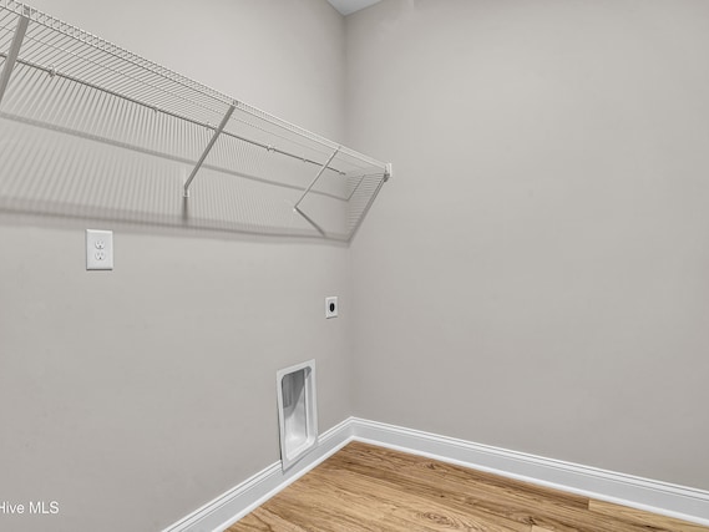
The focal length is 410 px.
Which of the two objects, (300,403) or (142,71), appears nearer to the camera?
(142,71)

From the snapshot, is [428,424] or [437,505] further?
[428,424]

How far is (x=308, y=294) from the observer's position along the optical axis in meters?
1.99

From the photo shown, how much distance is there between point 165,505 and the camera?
132 centimetres

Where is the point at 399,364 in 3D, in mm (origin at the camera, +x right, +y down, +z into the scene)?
(238, 524, 2177)

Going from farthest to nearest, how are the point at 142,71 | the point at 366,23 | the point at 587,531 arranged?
the point at 366,23, the point at 587,531, the point at 142,71

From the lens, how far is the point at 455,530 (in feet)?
4.93

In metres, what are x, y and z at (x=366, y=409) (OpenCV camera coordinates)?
(0.07, 0.80, 2.28)

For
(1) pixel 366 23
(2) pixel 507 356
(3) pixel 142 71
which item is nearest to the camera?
(3) pixel 142 71

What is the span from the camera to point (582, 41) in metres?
1.73

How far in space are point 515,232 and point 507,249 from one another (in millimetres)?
85

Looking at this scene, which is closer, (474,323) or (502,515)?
(502,515)

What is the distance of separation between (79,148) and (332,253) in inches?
50.0

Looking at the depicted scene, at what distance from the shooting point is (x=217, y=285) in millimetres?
1520

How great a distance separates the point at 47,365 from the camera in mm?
1044

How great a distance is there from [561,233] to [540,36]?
873mm

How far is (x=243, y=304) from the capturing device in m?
1.63

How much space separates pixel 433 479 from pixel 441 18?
221cm

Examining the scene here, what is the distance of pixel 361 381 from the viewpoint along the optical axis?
7.52 ft

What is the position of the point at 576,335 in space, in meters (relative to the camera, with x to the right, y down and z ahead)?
(0.95, 0.30, 1.76)

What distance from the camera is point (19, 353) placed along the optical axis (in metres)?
0.99

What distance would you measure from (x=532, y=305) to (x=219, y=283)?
1.35m

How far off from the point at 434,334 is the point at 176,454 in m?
1.27
